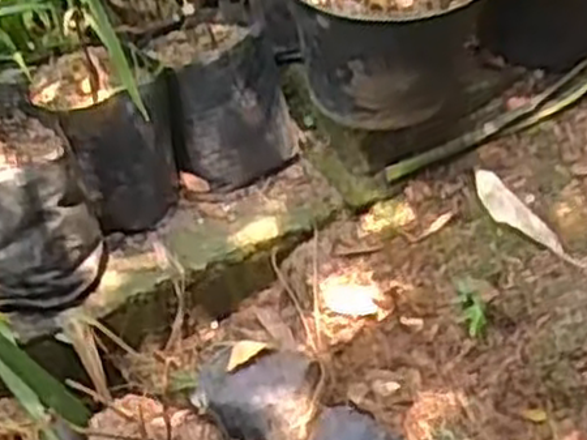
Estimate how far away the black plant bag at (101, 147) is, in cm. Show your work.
Opposite edges: (66, 54), (160, 221)
True span ≈ 18.1 cm
Apparent span = √((160 − 66)² + (221 − 54)²) = 192 px
Focal length ≈ 970 px
Distance = focal length × true span / apparent span = 970 × 18.1 / 192 = 91.4 cm
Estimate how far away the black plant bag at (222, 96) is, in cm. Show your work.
Opposite edges: (203, 21), (248, 185)
True span ≈ 16.8 cm
Apparent span = √((248 − 203)² + (185 − 21)²) = 170 px
Distance = focal length × true span / apparent span = 970 × 16.8 / 170 = 95.9 cm
